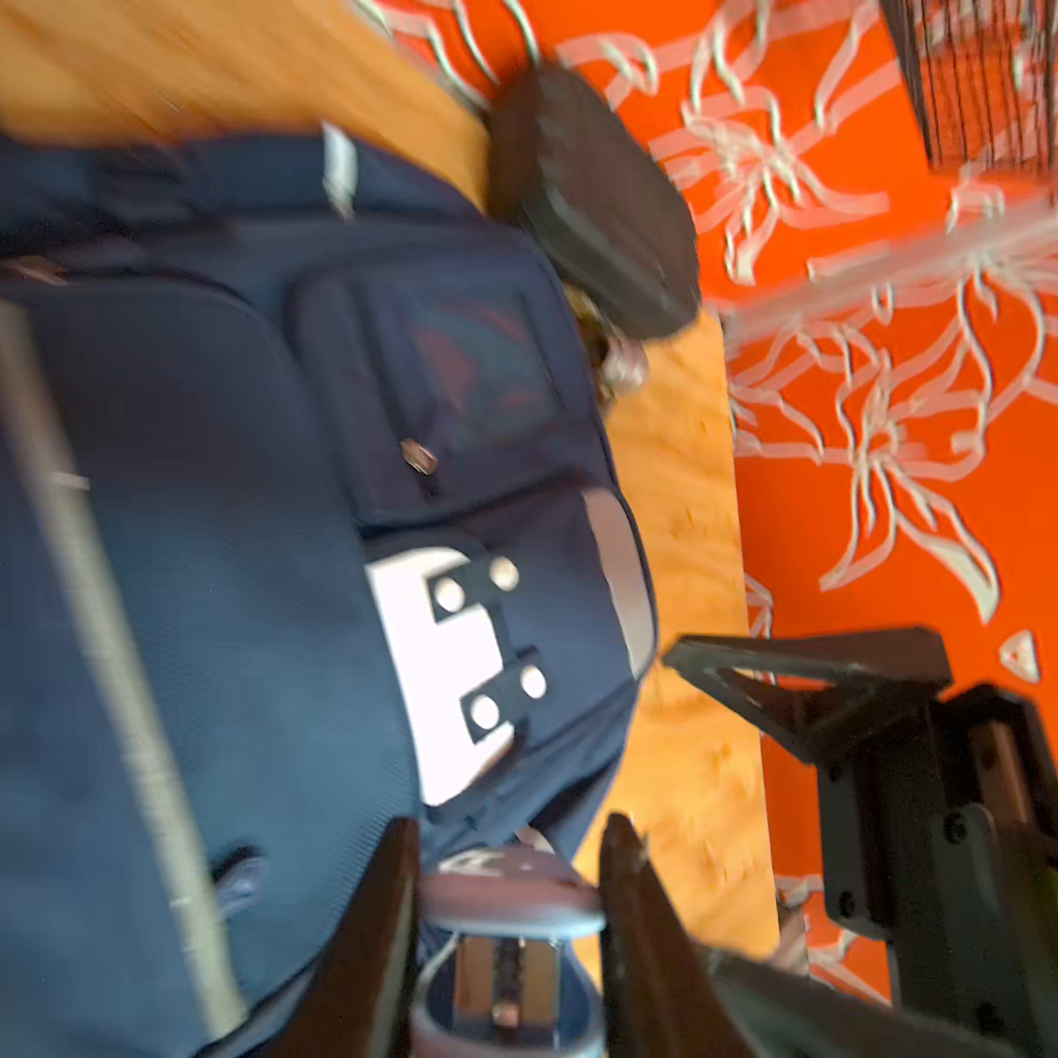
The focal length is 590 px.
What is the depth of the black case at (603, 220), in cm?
49.3
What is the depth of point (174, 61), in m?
0.300
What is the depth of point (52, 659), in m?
0.173
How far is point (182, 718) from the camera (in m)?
0.194
